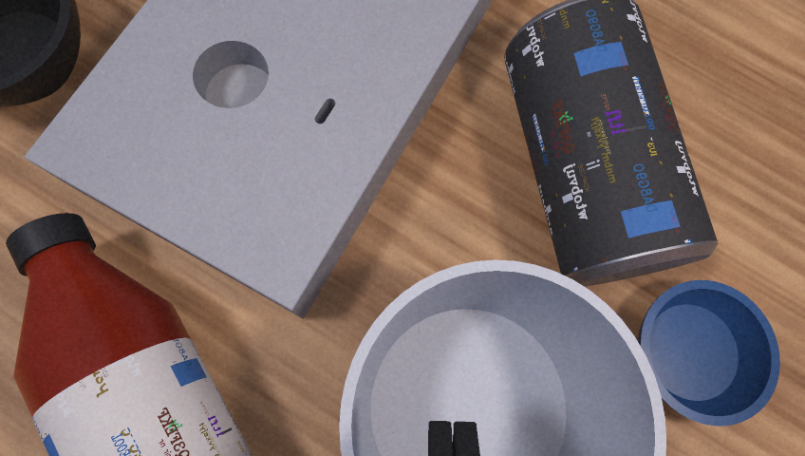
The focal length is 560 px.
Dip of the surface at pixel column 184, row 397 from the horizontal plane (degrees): 53
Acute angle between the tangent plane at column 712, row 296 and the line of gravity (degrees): 20
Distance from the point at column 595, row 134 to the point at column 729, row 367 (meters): 0.137
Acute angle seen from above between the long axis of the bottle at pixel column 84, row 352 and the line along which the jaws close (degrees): 57
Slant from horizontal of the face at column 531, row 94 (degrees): 72
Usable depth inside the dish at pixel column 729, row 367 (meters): 0.015
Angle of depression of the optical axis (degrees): 76
